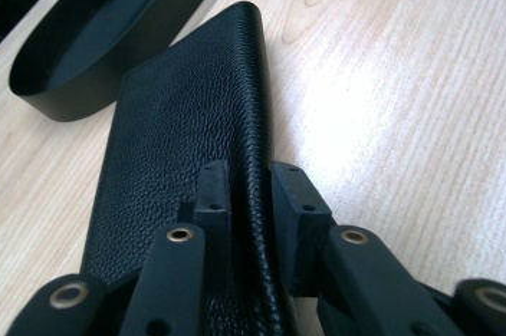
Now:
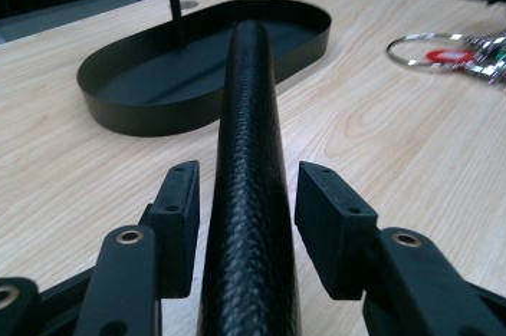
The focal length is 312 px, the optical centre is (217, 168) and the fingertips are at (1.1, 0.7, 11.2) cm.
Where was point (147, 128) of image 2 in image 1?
[95, 98]
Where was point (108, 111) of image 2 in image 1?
[57, 99]
